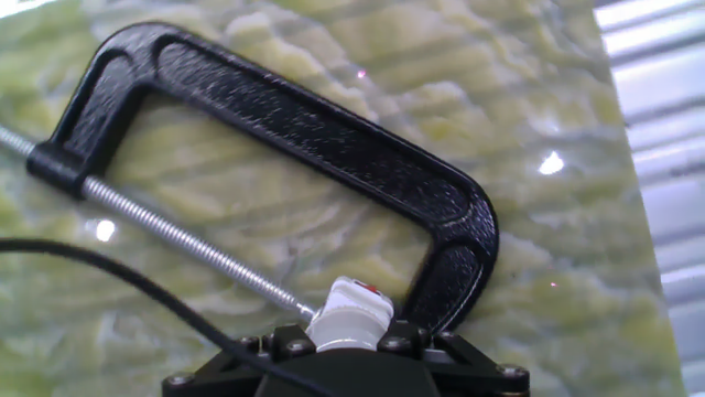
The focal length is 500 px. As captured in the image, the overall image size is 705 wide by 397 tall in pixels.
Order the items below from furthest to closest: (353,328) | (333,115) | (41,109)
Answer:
(41,109), (333,115), (353,328)

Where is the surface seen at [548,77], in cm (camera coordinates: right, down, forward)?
(12.7, -7.7, 33.1)

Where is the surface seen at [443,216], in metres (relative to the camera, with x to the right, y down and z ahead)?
(0.056, 0.015, 0.320)

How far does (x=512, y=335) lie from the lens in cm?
33.1

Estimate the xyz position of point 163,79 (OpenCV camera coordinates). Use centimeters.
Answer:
(-12.6, -7.5, 32.8)

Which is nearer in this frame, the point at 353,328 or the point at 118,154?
the point at 353,328

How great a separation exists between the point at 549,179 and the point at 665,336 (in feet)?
0.418

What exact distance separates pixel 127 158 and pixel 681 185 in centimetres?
37.2

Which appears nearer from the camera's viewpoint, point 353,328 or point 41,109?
point 353,328

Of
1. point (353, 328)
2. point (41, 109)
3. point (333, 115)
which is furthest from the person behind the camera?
point (41, 109)

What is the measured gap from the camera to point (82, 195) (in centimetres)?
32.5

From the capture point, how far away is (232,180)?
34.0 cm

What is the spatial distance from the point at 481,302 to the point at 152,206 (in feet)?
0.763

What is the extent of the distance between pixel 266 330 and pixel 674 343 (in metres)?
0.270

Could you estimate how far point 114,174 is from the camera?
1.129 ft

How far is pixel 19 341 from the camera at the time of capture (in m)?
0.347

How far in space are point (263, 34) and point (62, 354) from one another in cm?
26.1

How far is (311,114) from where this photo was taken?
32.6cm

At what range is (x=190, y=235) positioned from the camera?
324 millimetres

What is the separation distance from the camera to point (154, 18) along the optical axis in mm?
343

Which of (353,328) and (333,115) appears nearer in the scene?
(353,328)

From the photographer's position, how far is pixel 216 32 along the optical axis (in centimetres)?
34.1
